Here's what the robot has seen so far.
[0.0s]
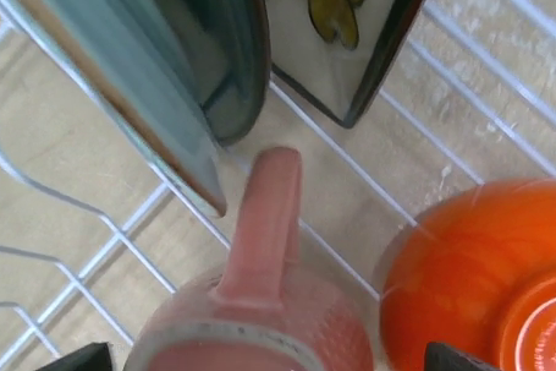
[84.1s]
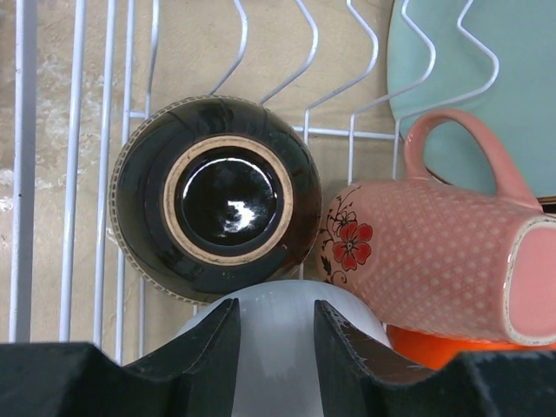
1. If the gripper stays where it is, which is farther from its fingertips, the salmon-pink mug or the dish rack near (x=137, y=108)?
The dish rack.
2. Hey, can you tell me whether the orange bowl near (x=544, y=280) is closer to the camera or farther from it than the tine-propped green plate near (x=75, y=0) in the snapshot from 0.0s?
Farther.
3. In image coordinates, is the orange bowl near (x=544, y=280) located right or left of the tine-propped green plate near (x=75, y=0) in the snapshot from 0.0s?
Right.
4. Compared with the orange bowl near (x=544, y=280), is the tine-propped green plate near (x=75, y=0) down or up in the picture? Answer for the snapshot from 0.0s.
Up.
